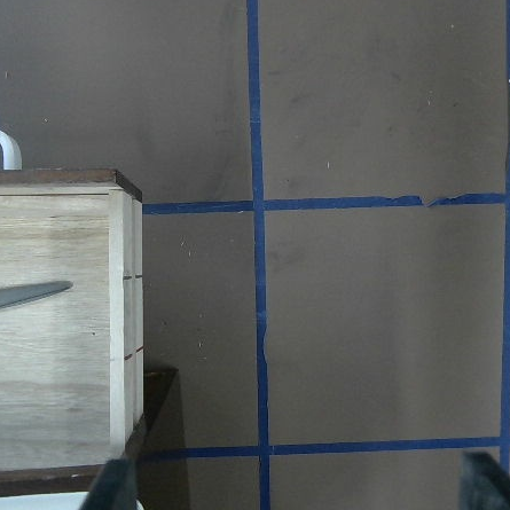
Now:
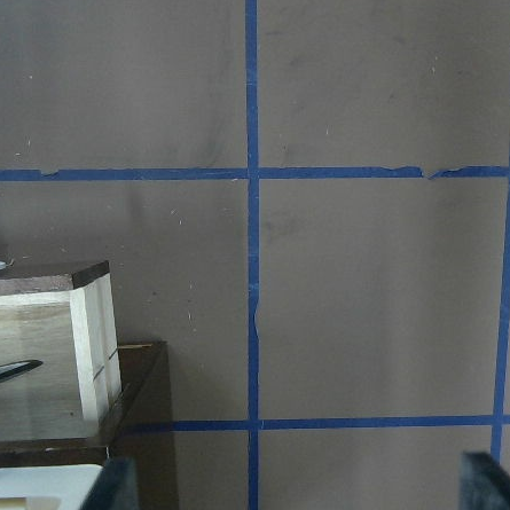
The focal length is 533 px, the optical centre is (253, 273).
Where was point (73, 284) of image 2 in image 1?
moved
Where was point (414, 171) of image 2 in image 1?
[414, 200]
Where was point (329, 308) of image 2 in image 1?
[336, 334]
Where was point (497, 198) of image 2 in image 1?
[496, 224]
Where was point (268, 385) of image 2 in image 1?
[278, 411]
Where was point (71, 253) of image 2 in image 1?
hidden
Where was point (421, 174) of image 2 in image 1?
[420, 203]
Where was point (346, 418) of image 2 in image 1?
[356, 442]
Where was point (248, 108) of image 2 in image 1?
[252, 144]
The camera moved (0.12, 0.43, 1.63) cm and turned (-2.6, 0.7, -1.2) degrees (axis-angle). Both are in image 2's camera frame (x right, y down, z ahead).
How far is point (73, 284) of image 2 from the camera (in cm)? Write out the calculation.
Match in image 1: it moved, so can't triangulate
Estimated depth ≈ 32.4 cm
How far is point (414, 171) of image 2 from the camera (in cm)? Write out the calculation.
Match in image 1: (414, 200)
Lens distortion: small
Without the rotation = (414, 200) rotated by (2.6, -0.7, 1.2) degrees = (410, 179)
Parallax in y = 179 - 171 = 8 px, too small to triangulate
Estimated depth ≈ 48.0 cm
